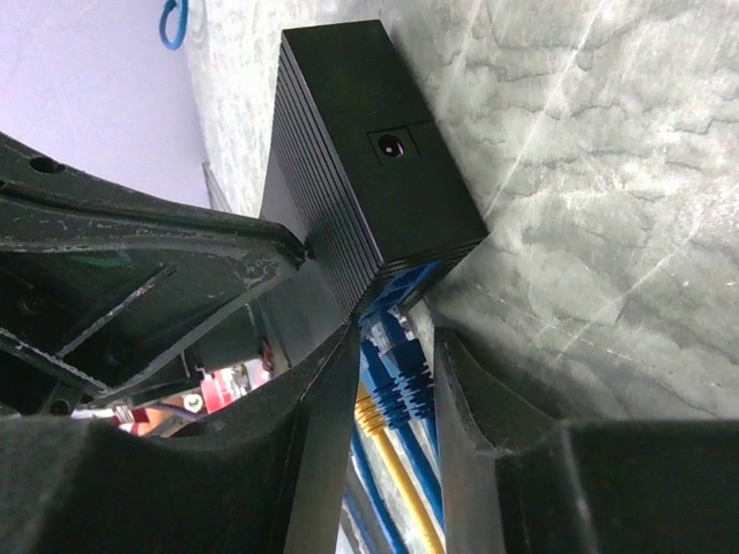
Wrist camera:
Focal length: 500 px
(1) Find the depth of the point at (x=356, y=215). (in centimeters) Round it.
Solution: Approximately 12 cm.
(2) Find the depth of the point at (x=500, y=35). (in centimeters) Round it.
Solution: Approximately 10 cm.
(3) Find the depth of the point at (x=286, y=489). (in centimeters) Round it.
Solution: Approximately 7 cm.
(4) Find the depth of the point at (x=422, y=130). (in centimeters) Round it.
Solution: Approximately 12 cm.
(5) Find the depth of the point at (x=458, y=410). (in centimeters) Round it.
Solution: Approximately 8 cm.
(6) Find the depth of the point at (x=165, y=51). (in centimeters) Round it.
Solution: Approximately 59 cm.
